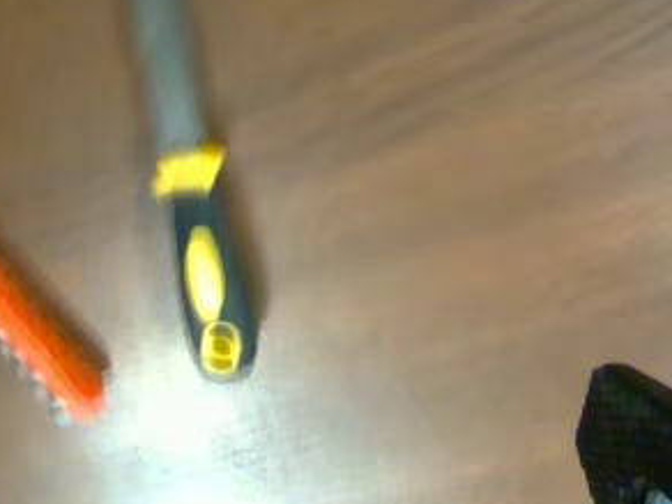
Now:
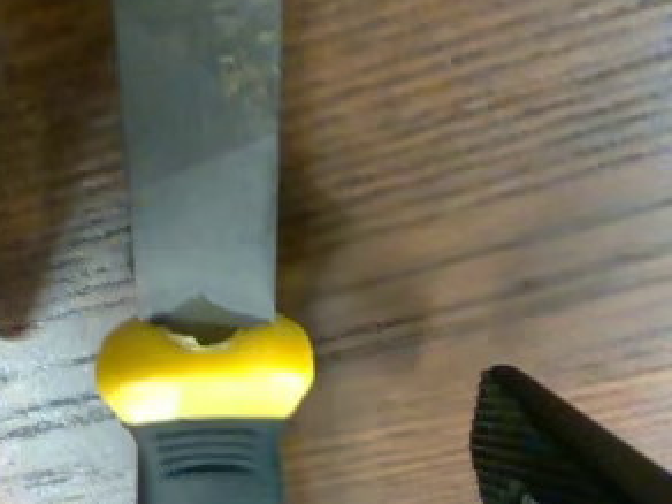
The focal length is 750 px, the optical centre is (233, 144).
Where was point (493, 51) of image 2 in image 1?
[253, 66]
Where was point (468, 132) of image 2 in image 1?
[252, 91]
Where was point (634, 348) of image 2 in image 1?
[331, 164]
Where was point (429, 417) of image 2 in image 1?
[269, 198]
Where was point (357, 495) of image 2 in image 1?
[253, 235]
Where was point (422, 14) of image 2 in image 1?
[229, 58]
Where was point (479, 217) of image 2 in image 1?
[264, 119]
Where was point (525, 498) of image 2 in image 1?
on the gripper
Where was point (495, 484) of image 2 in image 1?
on the gripper
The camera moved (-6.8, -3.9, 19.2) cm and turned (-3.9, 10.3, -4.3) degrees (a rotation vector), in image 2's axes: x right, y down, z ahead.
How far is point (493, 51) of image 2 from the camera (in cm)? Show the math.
Same point in image 1: (253, 66)
Lens distortion: small
Without the rotation = (253, 66) rotated by (3.9, -10.3, 4.3) degrees = (125, 9)
Parallax in x = 125 - 493 = -368 px
Pixels from centre = 125 - 233 = -108 px
Depth = (focal length × move right - pixels from centre × move ahead) / parallax = (750 × (-6.8) - (-108) × 19.2) / (-368) = (-5100 - (-2073.6)) / (-368) = -3026.4 / (-368) = 8.2 cm
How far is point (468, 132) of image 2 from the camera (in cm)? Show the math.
Same point in image 1: (252, 91)
Lens distortion: small
Without the rotation = (252, 91) rotated by (3.9, -10.3, 4.3) degrees = (122, 35)
Parallax in x = 122 - 468 = -346 px
Pixels from centre = 122 - 233 = -111 px
Depth = (focal length × move right - pixels from centre × move ahead) / parallax = (750 × (-6.8) - (-111) × 19.2) / (-346) = (-5100 - (-2131.2)) / (-346) = -2968.8 / (-346) = 8.6 cm
